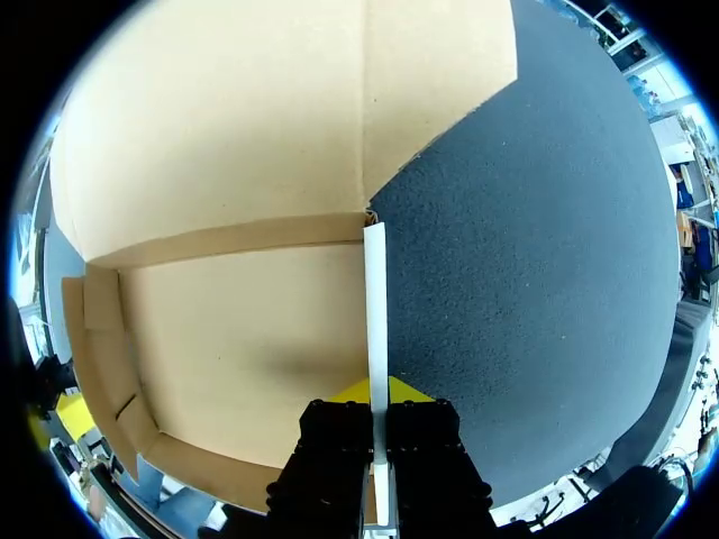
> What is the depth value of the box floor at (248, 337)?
The camera is 9 cm from the box floor at (248, 337).
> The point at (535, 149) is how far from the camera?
Around 10 cm.
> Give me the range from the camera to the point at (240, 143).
About 9 cm from the camera.
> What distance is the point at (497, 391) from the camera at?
About 11 cm.
